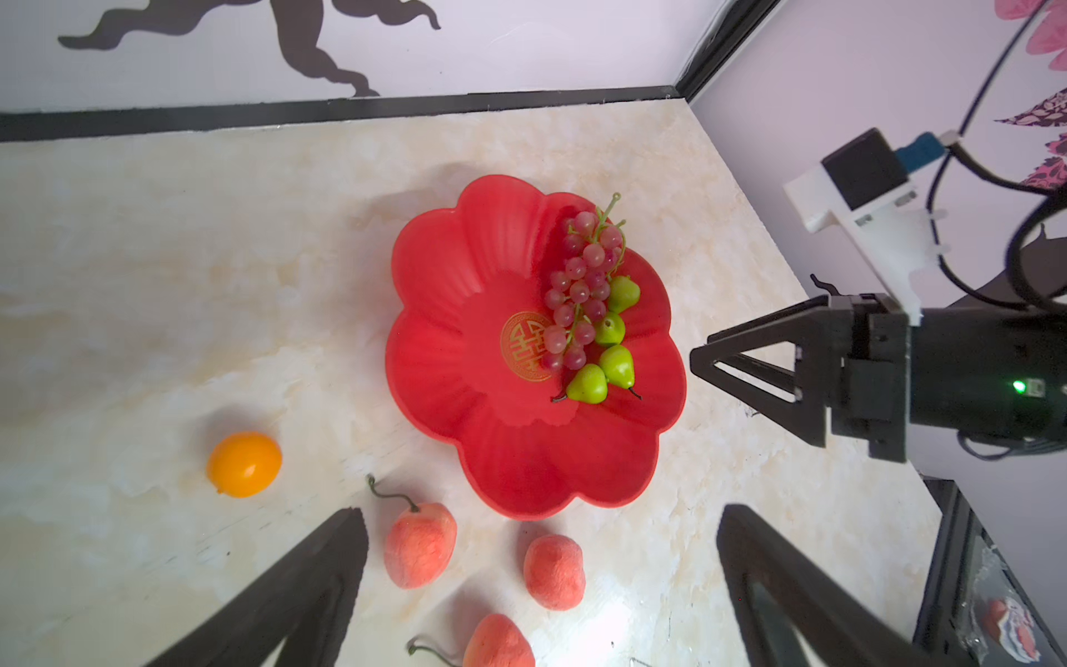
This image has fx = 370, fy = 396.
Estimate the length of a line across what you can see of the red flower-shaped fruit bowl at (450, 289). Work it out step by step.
Real size ≈ 24.6 cm
Edge pixels: (415, 218), (652, 475)
Size in pixels = √((652 − 415)² + (475 − 218)²) = 350 px
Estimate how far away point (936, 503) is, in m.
0.534
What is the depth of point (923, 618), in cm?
43.2
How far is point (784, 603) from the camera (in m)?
0.070
